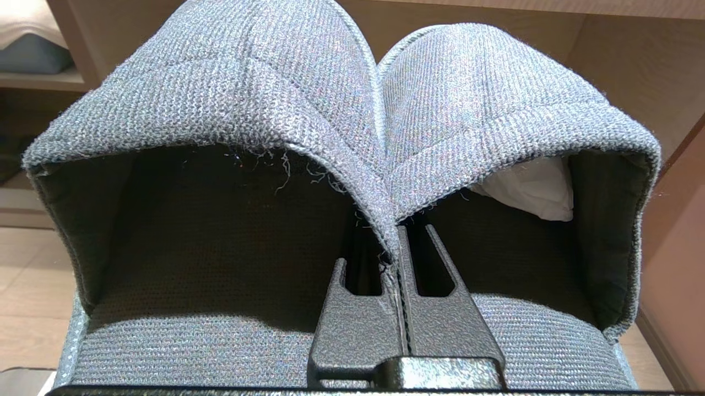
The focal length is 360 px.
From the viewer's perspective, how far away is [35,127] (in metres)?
1.158

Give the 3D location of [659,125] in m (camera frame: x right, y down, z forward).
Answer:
(0.668, -0.162, 0.768)

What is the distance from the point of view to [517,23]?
1058mm

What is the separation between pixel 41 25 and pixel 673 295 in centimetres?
135.9

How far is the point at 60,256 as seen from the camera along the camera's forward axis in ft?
2.913

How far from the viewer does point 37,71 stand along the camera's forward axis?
0.687 m

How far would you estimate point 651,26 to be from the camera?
0.800 metres

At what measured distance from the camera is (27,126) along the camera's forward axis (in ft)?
3.839

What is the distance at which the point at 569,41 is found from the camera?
1.082 metres

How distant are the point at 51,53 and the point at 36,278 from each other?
0.529 meters

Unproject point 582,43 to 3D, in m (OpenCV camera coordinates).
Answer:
(0.678, -0.463, 1.043)

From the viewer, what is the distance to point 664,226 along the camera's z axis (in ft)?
2.508

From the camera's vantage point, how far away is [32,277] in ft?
2.757

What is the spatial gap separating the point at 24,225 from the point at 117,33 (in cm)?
62.0

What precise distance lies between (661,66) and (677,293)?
492 millimetres

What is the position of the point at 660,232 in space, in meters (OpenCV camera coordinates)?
(0.674, 0.075, 0.773)
